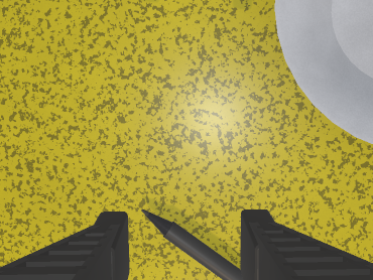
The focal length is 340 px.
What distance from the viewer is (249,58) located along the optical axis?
0.177 metres

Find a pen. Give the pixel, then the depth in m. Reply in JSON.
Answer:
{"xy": [199, 252], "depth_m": 0.186}

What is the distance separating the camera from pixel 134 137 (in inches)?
7.44

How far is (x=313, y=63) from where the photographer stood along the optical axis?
0.161 metres

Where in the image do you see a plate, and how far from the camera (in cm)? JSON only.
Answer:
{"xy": [367, 11], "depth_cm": 16.5}

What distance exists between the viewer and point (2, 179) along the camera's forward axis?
0.199 m

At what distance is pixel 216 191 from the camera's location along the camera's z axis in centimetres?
19.0

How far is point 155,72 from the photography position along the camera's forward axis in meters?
0.182

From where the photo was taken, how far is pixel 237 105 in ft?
0.597
